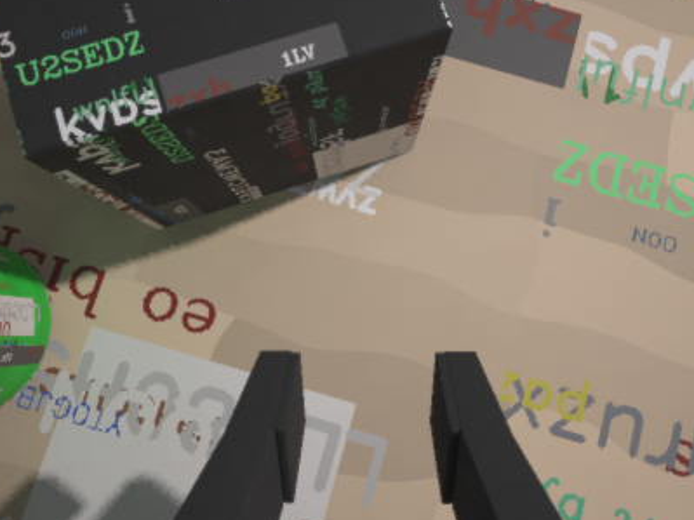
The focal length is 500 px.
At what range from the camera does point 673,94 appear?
0.668 ft

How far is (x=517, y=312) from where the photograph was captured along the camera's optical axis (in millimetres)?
192

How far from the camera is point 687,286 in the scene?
19.2 cm

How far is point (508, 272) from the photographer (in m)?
0.19

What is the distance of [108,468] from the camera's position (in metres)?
0.18

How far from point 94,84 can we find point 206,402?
11.7 centimetres

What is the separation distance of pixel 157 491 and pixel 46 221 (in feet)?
0.36

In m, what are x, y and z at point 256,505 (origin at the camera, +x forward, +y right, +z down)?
(0.075, -0.013, 0.037)

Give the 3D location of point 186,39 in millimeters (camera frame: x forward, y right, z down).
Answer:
(121, -38, -52)

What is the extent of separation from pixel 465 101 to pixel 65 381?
18.9 cm

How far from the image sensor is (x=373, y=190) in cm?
19.9

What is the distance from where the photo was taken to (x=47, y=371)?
0.624ft

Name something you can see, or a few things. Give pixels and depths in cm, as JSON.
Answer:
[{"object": "box", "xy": [202, 16], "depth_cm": 12.1}]

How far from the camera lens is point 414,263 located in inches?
7.66

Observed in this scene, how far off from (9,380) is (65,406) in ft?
0.07
